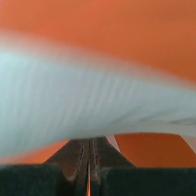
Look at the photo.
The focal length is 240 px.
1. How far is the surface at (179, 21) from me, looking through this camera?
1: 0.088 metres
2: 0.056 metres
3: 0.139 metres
3
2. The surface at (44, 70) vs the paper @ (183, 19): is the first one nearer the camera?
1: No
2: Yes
2
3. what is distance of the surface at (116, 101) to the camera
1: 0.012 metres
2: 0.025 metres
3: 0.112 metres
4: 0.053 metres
3
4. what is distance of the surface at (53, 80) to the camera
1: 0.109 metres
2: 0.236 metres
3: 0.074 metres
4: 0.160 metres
1
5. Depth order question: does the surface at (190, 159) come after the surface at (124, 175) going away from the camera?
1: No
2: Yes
2
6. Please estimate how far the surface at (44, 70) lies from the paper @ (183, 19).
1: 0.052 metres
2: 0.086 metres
2
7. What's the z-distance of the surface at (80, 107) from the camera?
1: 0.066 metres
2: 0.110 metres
2
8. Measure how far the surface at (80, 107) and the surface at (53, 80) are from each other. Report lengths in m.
0.017 metres.
